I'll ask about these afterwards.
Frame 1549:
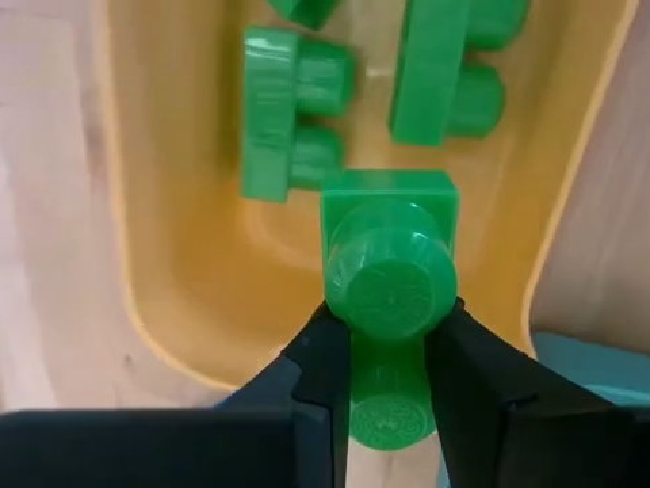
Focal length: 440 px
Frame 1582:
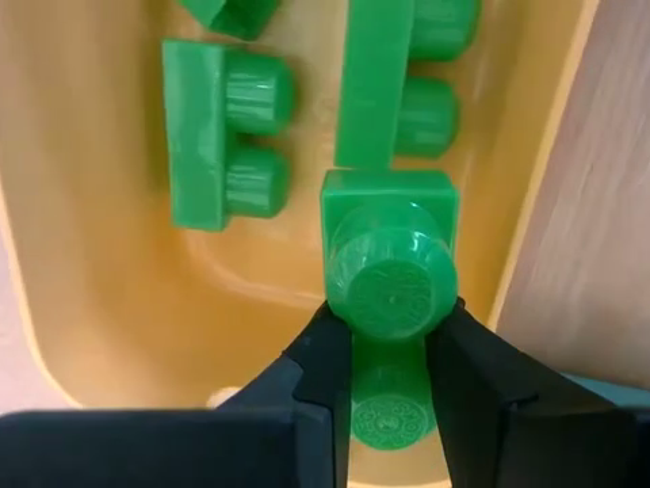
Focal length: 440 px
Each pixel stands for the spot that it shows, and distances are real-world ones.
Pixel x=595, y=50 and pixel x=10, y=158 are 180 mm apart.
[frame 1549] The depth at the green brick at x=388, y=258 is 88 mm.
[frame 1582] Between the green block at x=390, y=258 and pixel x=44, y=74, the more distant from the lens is pixel x=44, y=74.
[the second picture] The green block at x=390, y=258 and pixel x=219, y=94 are 90 mm apart.
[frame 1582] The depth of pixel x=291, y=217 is 188 mm.
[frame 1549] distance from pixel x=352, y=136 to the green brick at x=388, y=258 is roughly 117 mm
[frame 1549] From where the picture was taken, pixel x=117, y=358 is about 286 mm away.
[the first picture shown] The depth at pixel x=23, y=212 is 253 mm.
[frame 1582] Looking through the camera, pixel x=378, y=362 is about 99 mm away.
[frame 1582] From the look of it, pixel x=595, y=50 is 145 mm from the camera.
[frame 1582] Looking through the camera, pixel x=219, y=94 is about 145 mm away.
